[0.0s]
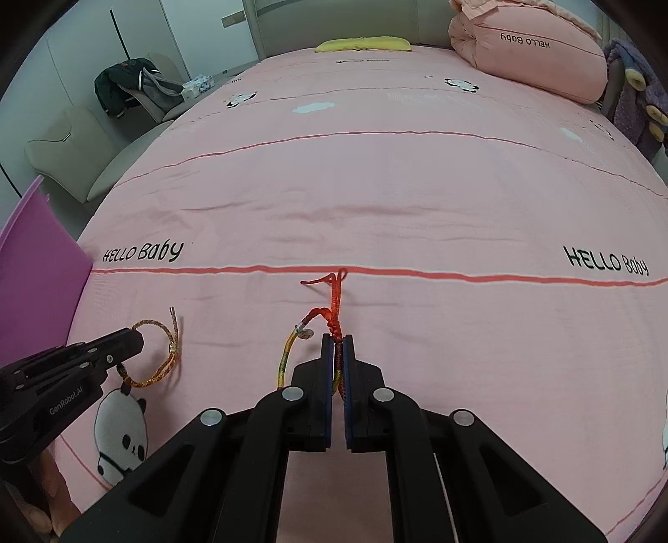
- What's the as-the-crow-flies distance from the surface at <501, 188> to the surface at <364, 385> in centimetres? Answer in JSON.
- {"result_cm": 26.6}
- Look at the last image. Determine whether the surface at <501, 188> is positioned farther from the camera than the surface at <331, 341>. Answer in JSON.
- {"result": true}
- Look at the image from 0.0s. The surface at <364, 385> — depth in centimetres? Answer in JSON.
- {"result_cm": 9.0}
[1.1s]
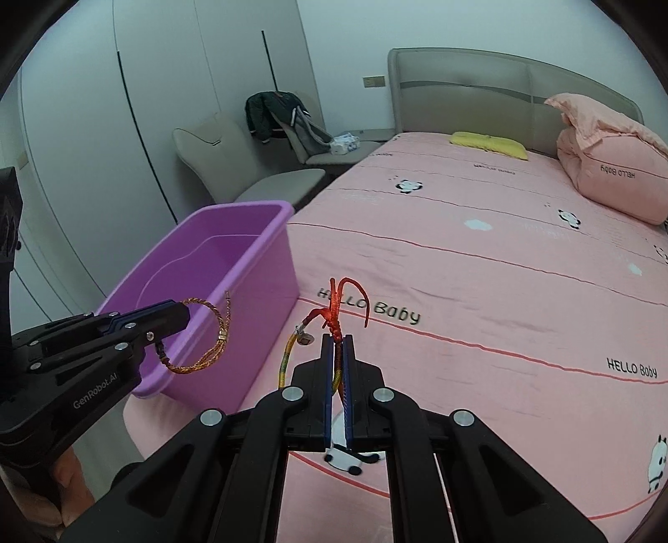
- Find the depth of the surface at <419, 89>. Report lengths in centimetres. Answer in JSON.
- {"result_cm": 122.2}
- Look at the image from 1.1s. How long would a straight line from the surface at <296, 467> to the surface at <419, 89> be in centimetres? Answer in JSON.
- {"result_cm": 186.0}
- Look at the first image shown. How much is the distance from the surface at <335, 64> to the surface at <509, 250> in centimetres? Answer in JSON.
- {"result_cm": 88.9}
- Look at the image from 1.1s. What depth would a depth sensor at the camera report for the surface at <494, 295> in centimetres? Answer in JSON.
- {"result_cm": 41.9}
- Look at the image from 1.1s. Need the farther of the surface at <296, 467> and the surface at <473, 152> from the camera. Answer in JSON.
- {"result": "surface at <473, 152>"}
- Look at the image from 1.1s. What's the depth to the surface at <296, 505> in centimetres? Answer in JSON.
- {"result_cm": 22.8}
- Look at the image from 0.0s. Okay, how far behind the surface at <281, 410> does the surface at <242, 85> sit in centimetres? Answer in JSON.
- {"result_cm": 59.5}
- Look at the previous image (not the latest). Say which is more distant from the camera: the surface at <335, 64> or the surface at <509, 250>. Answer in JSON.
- {"result": "surface at <335, 64>"}
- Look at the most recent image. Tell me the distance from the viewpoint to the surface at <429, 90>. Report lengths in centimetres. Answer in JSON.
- {"result_cm": 119.1}
